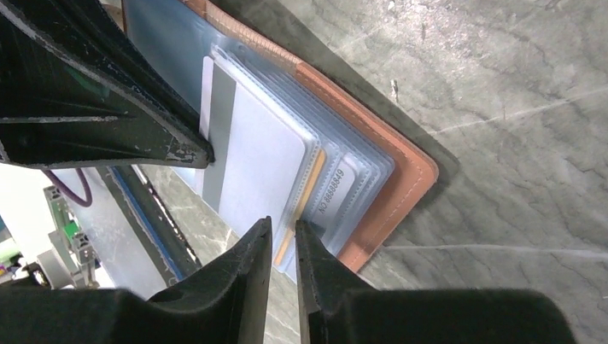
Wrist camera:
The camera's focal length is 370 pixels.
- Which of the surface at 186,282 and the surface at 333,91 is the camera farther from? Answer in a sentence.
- It's the surface at 333,91.
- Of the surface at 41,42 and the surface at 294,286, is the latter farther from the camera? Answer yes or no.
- yes
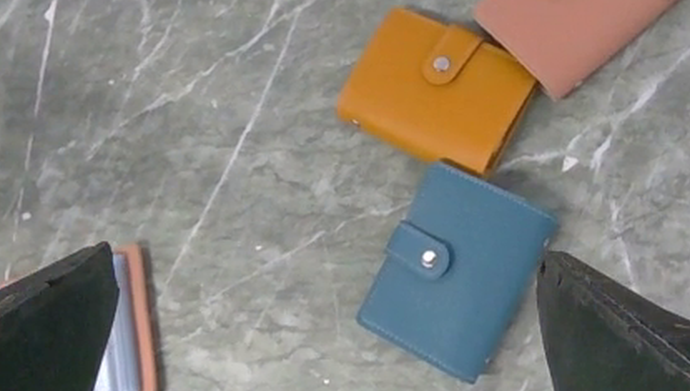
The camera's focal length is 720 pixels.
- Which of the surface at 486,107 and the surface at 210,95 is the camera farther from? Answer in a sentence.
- It's the surface at 210,95.
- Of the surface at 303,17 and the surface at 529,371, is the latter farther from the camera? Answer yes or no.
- no
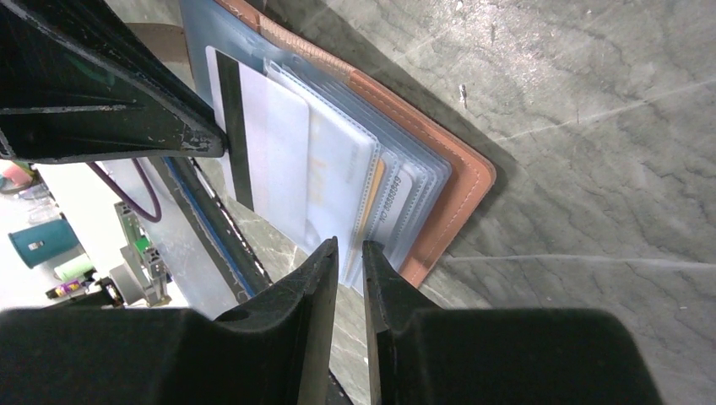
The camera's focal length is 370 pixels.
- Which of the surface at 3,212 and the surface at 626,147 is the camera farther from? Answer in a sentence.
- It's the surface at 3,212.
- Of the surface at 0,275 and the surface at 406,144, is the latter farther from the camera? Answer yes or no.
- no
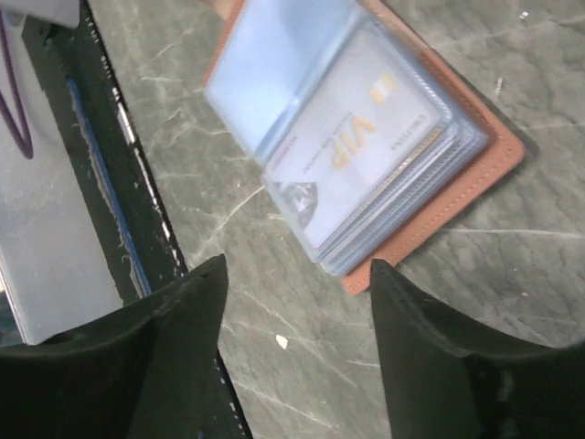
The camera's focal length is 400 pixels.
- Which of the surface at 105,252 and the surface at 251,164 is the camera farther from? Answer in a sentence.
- It's the surface at 105,252.
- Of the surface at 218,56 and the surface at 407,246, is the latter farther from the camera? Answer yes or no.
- no
